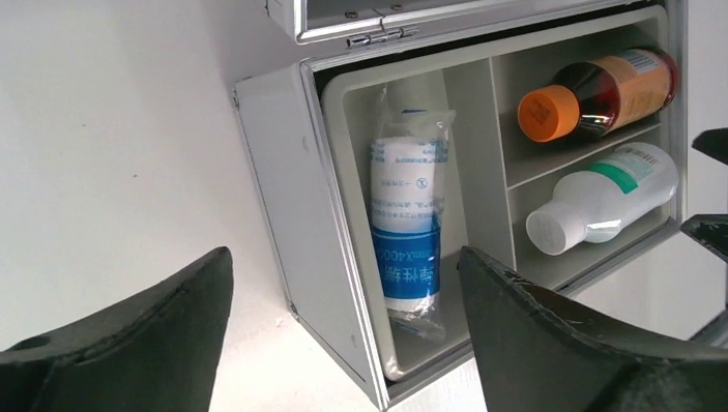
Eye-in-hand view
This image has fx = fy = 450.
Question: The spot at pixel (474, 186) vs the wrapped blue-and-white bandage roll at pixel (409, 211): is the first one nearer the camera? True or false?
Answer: False

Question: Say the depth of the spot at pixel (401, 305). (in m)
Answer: 0.214

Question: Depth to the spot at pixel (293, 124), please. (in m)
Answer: 0.187

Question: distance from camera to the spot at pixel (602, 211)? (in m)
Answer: 0.259

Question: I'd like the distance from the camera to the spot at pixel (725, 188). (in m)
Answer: 0.585

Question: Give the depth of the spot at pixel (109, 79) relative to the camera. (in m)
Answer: 0.229

